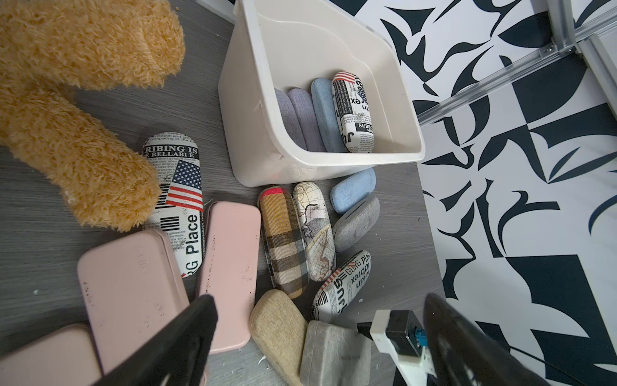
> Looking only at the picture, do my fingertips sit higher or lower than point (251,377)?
Higher.
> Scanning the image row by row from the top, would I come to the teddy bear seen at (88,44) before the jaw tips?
Yes.
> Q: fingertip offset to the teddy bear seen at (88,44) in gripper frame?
6.9 inches to the left, then 4.1 inches up, then 5.2 inches forward.
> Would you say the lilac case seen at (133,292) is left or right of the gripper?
Left.
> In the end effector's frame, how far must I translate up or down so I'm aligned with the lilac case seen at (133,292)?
3.3 inches down.
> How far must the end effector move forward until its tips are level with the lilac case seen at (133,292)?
2.9 inches.
